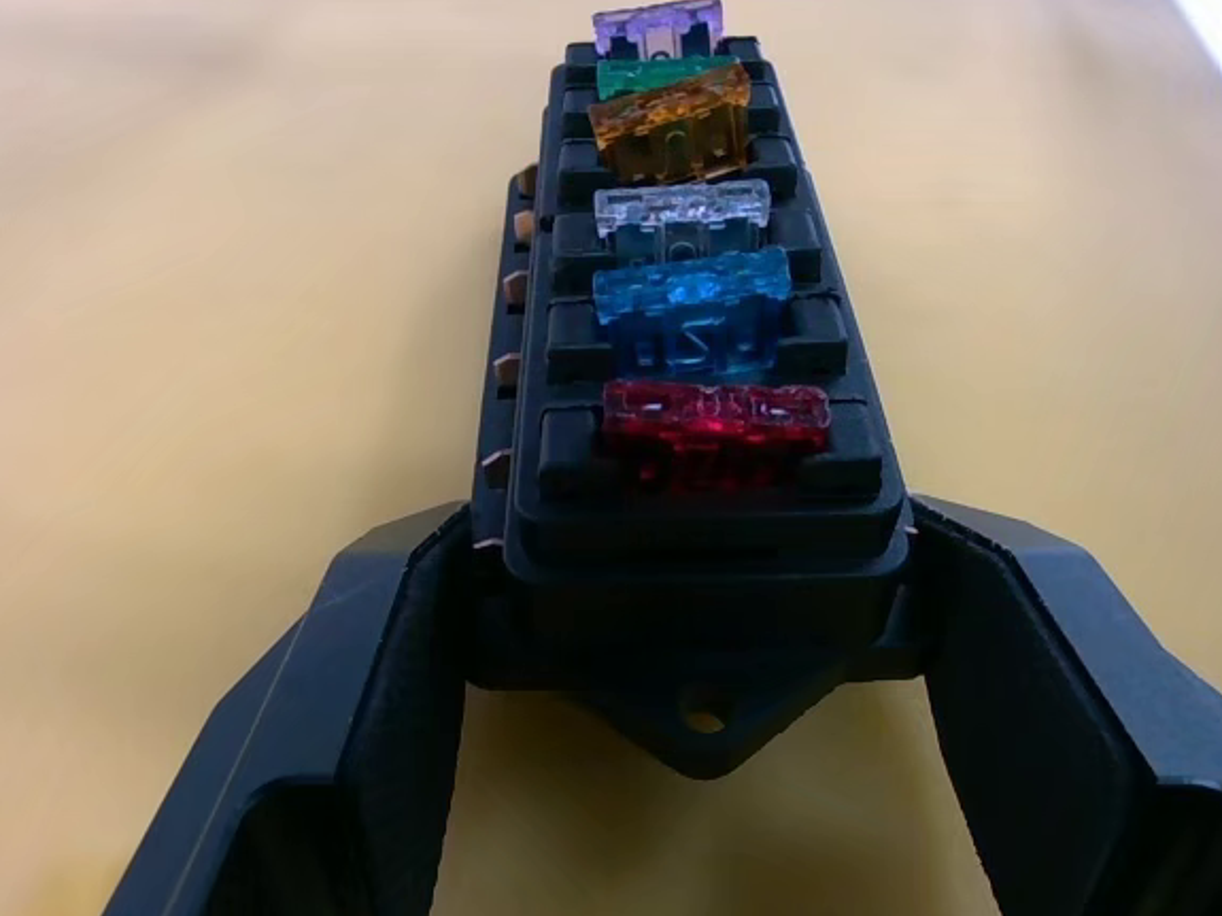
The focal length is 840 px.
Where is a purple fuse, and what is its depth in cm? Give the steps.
Position in the image: (676, 26)
Opposite edges: (597, 36), (721, 23)
Span in the image = √((721 − 597)² + (36 − 23)²) = 125 px
True span ≈ 2.1 cm
Distance = focal length × true span / span in the image = 840 × 2.1 / 125 = 14.1 cm
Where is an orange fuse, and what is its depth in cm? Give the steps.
Position in the image: (676, 132)
Opposite edges: (602, 154), (745, 113)
Span in the image = √((745 − 602)² + (154 − 113)²) = 149 px
True span ≈ 2.2 cm
Distance = focal length × true span / span in the image = 840 × 2.2 / 149 = 12.4 cm
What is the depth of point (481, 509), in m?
0.091
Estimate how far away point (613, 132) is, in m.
0.122
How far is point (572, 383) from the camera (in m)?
0.093
